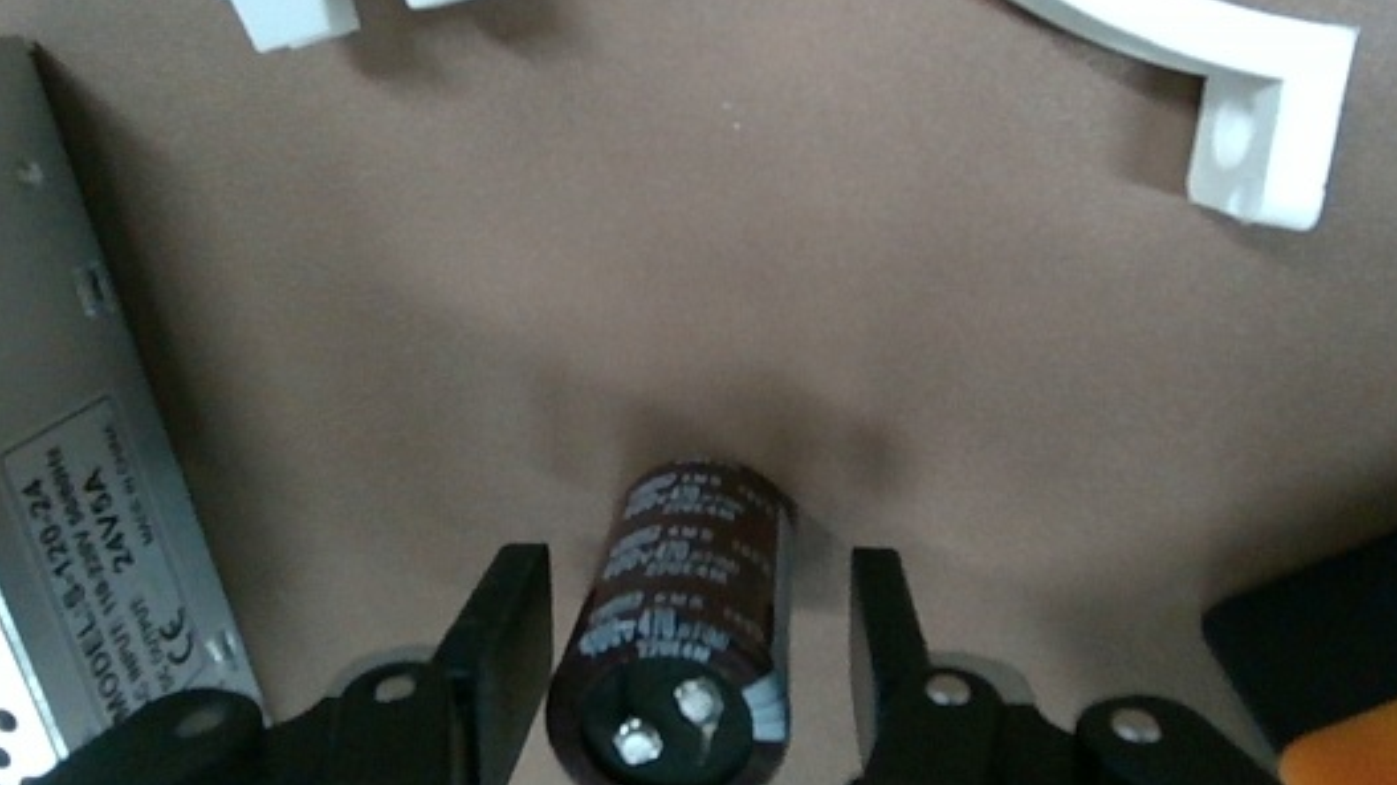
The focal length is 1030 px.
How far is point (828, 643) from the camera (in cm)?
16.9
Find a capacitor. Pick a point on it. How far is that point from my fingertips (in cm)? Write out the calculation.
Where the fingertips would meet: pixel (696, 638), depth ≈ 16.4 cm
Capacitor: pixel (679, 632), depth ≈ 11.9 cm
Forward = object depth − fingertip depth = 11.9 − 16.4 = -4.5 cm
Right of the fingertips ≈ 0.1 cm
Down from the fingertips ≈ -1.8 cm
Straight-line distance = √(forward² + right² + down²) = √((-4.5)² + 0.1² + (-1.8)²) = 4.8 cm
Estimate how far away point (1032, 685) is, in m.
0.17
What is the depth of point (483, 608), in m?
0.14
